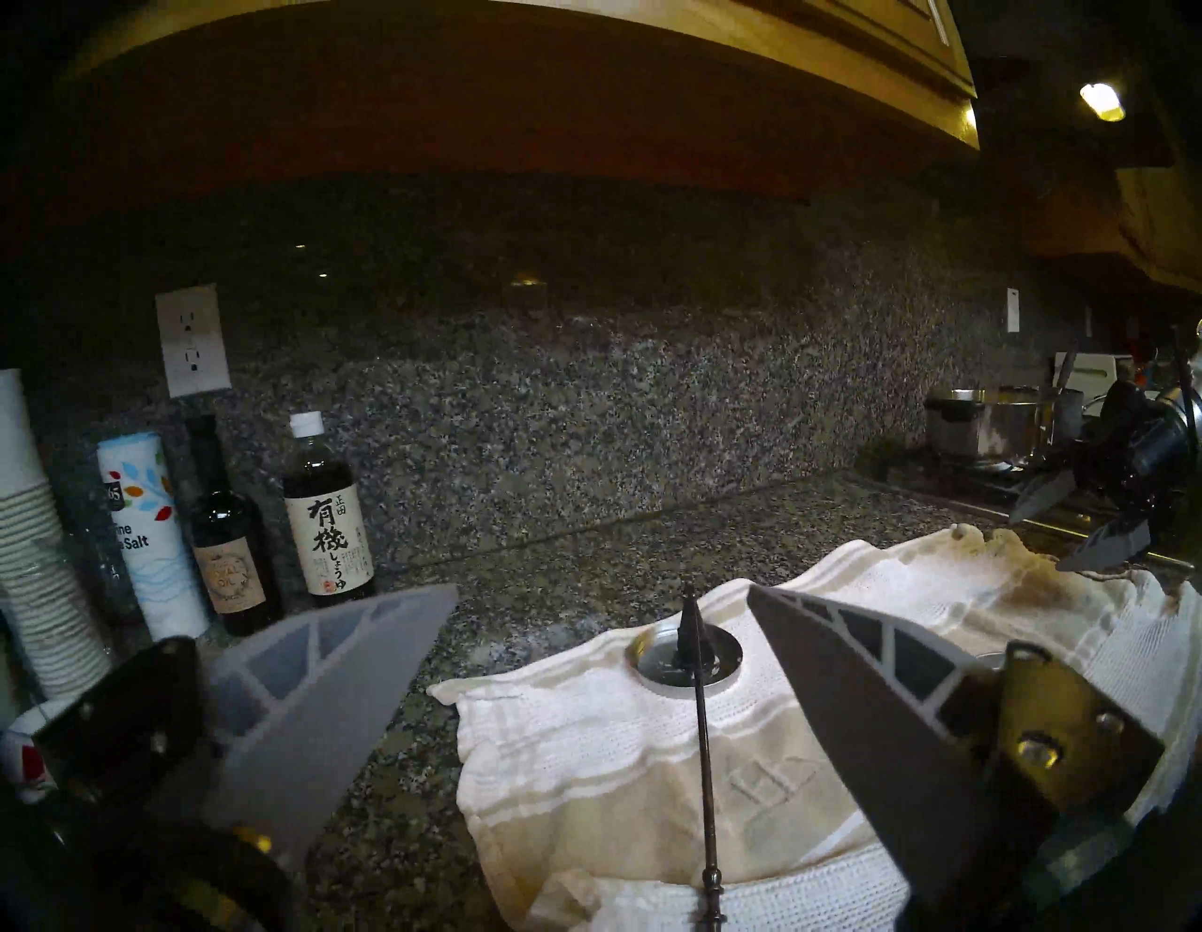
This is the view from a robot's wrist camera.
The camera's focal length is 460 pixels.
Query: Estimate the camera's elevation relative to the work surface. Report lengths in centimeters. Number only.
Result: 22.5
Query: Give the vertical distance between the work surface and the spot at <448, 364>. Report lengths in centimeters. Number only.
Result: 23.7
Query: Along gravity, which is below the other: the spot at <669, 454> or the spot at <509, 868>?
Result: spot at <509, 868>
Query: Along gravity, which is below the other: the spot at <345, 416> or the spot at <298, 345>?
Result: spot at <345, 416>
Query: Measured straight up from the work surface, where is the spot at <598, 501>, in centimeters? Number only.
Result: 3.8
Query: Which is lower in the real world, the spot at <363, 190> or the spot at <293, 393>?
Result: spot at <293, 393>
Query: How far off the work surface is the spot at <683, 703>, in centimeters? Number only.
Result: 0.0
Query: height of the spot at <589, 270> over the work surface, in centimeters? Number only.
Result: 33.8
